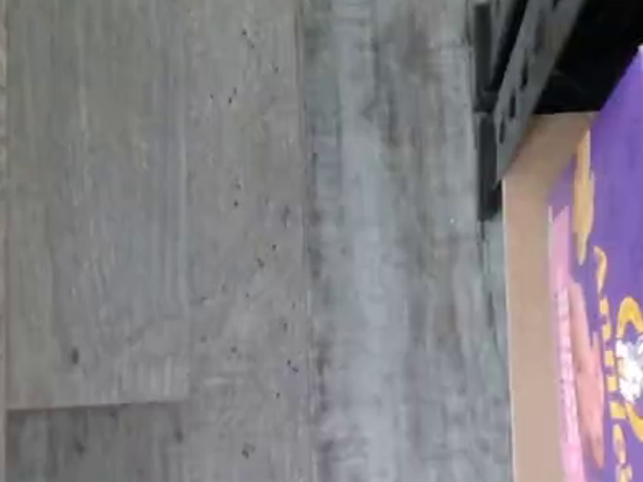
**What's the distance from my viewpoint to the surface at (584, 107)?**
16 inches.

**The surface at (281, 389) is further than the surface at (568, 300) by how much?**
6 inches.

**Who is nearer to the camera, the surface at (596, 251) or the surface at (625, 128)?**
The surface at (625, 128).

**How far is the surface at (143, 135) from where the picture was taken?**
20 inches.

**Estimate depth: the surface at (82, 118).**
20 inches.

